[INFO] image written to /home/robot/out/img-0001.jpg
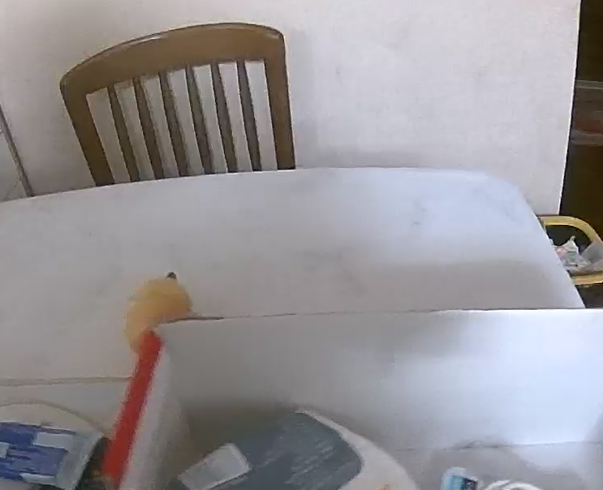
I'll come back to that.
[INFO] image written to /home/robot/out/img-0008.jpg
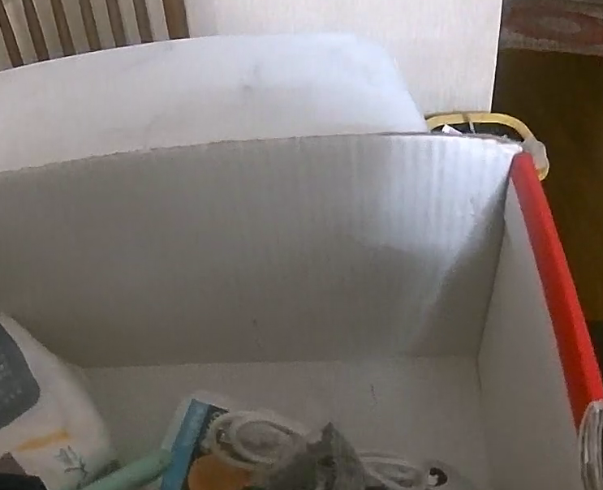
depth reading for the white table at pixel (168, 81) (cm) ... 46.8
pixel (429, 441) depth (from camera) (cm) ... 22.3
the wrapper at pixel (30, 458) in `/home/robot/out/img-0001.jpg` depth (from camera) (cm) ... 36.3
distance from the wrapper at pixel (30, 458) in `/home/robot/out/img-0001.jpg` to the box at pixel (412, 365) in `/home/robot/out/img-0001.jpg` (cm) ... 26.2
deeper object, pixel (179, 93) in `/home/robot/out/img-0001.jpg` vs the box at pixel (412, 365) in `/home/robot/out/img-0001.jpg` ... pixel (179, 93) in `/home/robot/out/img-0001.jpg`
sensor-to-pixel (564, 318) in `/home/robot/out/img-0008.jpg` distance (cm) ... 13.5
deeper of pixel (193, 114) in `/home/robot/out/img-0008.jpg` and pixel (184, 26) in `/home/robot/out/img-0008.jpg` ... pixel (184, 26) in `/home/robot/out/img-0008.jpg`
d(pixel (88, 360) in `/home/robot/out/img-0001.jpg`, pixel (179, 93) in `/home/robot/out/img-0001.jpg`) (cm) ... 90.8
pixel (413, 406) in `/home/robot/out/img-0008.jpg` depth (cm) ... 23.6
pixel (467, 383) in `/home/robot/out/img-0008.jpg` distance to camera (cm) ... 24.1
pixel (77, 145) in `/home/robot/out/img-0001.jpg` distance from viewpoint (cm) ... 136.8
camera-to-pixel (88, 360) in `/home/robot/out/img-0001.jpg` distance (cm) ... 45.7
